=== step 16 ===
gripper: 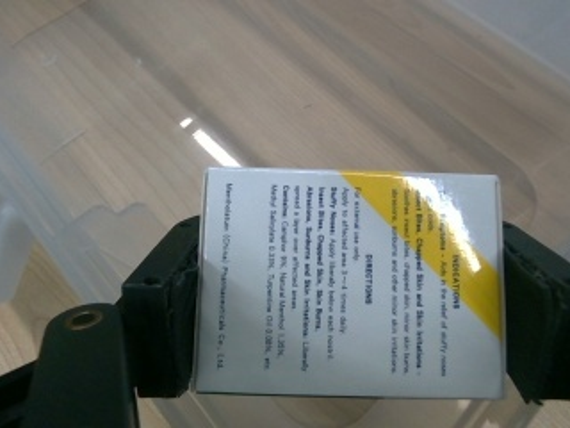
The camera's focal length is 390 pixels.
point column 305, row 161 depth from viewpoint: 0.212 metres
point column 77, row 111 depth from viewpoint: 0.235 metres
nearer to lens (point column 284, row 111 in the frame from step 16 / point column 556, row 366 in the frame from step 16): point column 556, row 366 in the frame from step 16
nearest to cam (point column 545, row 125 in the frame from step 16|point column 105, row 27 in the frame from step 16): point column 545, row 125 in the frame from step 16
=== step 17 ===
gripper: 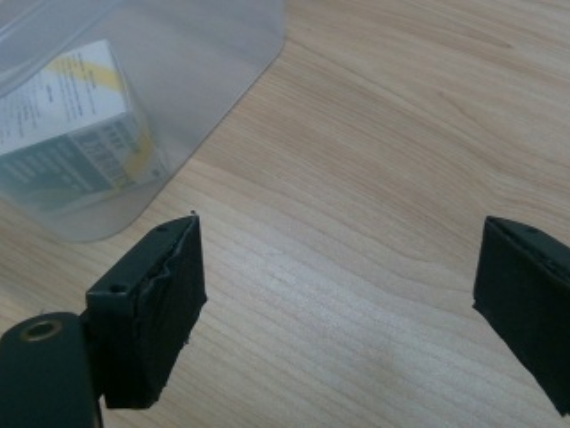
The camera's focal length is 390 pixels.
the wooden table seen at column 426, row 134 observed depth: 0.198 metres
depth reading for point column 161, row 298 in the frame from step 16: 0.065 metres
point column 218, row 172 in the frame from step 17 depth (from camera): 0.193 metres
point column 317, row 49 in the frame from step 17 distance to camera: 0.229 metres
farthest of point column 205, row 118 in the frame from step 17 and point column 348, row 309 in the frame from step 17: point column 205, row 118 in the frame from step 17
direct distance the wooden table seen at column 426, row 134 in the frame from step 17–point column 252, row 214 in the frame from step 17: 0.100 metres
